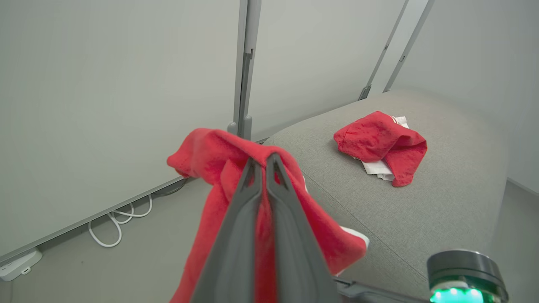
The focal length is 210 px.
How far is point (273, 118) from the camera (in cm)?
95.8
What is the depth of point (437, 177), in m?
0.485
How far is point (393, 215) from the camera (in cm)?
39.8
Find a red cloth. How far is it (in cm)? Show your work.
Location: (373, 139)
Edges: (370, 162), (395, 122)
Apparent span = √((395 − 370)² + (162 − 122)²) = 47 px
Real span ≈ 10.2 cm
Distance from the camera = focal length × real span ÷ apparent span = 210 × 10.2 ÷ 47 = 45.6 cm
